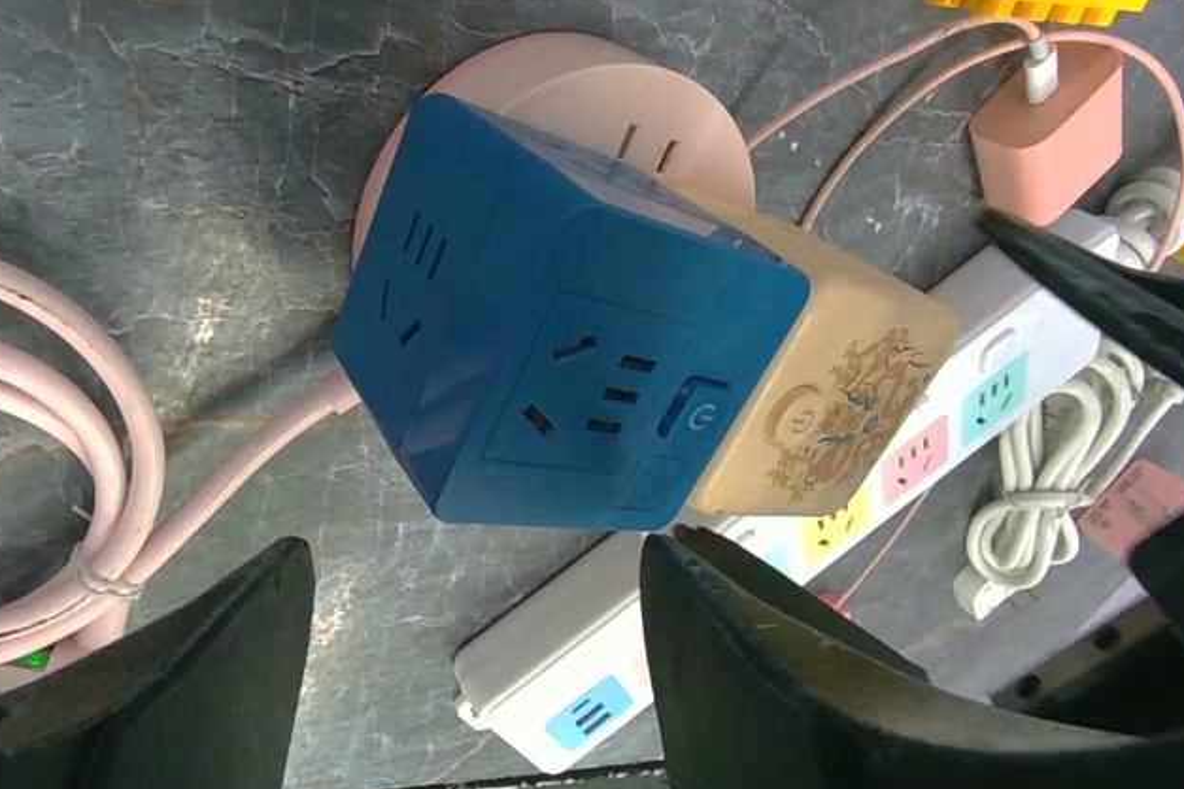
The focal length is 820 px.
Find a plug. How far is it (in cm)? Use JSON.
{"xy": [1045, 142], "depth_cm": 25.8}
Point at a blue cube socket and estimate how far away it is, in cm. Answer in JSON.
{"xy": [567, 321], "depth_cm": 12.4}
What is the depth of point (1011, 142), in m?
0.26
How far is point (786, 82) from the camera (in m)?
0.23
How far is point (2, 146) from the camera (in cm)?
15.3
